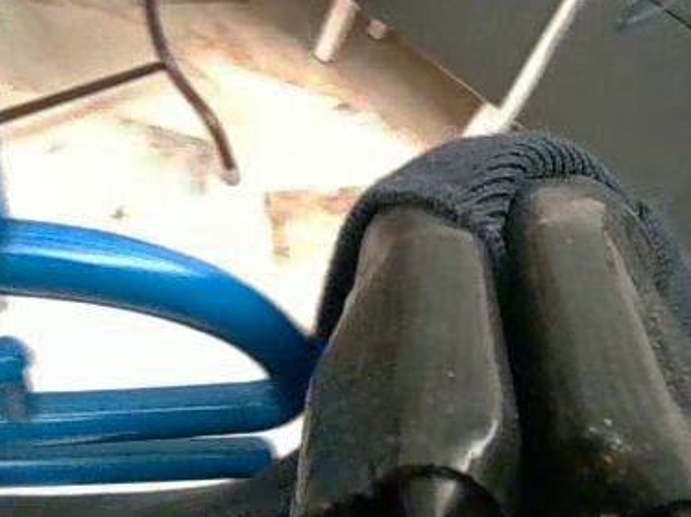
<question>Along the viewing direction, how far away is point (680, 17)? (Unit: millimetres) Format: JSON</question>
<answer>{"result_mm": 1053}</answer>
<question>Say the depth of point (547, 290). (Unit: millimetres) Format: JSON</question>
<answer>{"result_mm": 65}</answer>
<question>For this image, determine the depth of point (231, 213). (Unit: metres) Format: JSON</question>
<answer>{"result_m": 1.160}</answer>
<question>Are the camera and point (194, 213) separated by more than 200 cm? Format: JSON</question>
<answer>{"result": false}</answer>
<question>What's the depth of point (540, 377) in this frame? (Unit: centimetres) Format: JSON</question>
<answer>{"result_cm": 6.0}</answer>
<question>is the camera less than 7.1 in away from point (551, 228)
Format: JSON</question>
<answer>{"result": true}</answer>
